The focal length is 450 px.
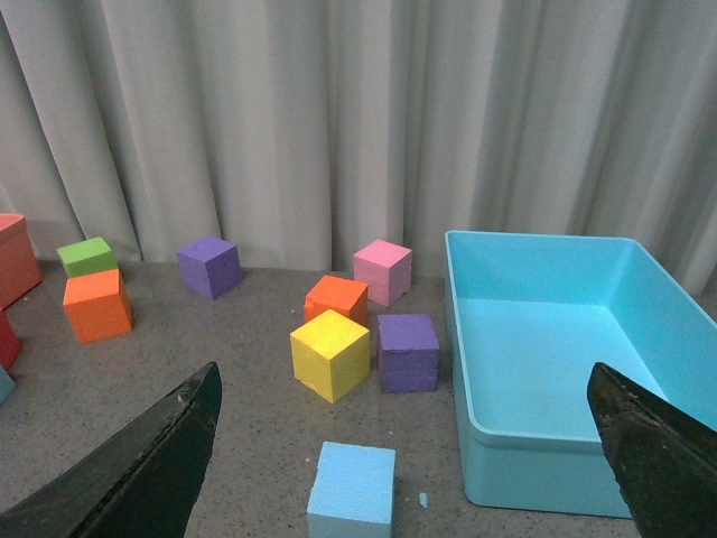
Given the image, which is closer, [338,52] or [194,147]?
[338,52]

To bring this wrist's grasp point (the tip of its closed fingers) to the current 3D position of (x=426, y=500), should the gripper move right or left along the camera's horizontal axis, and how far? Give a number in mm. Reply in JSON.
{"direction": "right", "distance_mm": 48}

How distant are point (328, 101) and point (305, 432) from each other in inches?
16.43

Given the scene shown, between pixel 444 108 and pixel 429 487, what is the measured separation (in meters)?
0.46

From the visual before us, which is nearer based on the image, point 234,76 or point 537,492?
point 537,492

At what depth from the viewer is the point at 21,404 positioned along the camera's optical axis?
46.0 centimetres

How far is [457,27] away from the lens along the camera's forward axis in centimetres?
54.3

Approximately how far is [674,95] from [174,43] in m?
0.62

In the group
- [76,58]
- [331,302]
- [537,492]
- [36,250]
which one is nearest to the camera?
[537,492]

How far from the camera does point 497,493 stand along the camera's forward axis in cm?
34.5

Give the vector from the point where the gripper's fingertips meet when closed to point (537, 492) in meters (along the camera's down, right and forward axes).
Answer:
(0.145, 0.129, 0.239)

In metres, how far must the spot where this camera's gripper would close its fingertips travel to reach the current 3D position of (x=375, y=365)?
0.41

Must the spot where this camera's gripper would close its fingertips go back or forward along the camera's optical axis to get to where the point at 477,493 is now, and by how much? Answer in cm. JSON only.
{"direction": "forward", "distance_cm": 24.9}

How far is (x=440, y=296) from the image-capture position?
64.0cm

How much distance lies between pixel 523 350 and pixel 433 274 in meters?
0.22

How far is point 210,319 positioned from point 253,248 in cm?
15.5

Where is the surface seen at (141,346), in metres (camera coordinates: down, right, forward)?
(0.088, -0.264, 0.539)

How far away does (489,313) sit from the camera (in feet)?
1.95

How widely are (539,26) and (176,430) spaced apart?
0.63m

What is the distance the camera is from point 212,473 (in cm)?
39.0

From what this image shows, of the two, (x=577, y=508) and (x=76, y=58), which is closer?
(x=577, y=508)

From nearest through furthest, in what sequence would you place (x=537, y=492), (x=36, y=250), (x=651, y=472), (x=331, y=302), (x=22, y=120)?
(x=651, y=472) < (x=537, y=492) < (x=331, y=302) < (x=22, y=120) < (x=36, y=250)

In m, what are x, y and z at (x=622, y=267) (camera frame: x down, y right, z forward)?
(-0.009, 0.342, 0.576)

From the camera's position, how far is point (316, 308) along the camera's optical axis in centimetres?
51.3

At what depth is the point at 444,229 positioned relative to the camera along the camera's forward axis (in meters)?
0.68

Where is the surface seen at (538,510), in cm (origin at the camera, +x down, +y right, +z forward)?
(19.1, 14.5, 35.7)

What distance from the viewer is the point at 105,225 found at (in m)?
0.68
